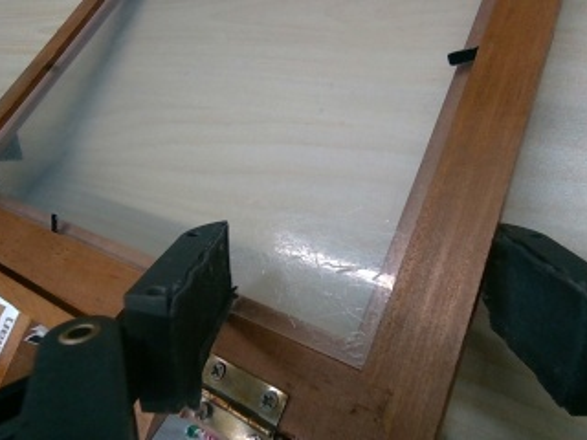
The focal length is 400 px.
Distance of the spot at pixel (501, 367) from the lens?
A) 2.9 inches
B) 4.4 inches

B

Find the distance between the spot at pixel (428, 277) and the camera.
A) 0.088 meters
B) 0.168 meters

A

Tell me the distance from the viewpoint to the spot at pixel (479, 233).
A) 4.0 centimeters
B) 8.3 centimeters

B

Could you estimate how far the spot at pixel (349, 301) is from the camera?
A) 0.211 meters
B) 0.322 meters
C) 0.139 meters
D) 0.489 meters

C

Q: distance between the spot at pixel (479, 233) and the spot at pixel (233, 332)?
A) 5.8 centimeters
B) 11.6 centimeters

A

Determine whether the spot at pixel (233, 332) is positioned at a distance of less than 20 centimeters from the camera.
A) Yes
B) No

A

